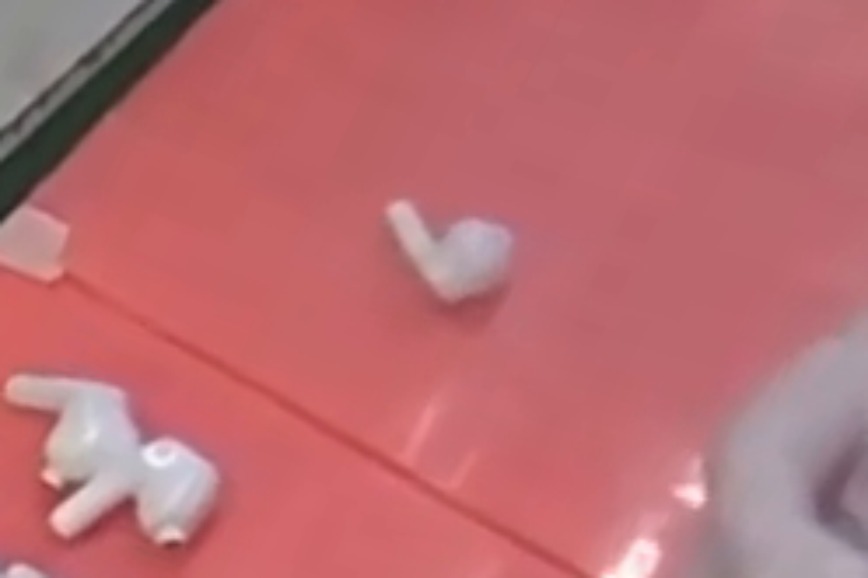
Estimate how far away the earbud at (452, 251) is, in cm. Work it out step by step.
Edge pixels: (393, 240), (515, 241)
True span ≈ 2.5 cm
Apparent span = √((515 − 393)² + (241 − 240)²) = 122 px
Focal length ≈ 2230 px
Distance = focal length × true span ÷ apparent span = 2230 × 2.5 ÷ 122 = 45.7 cm
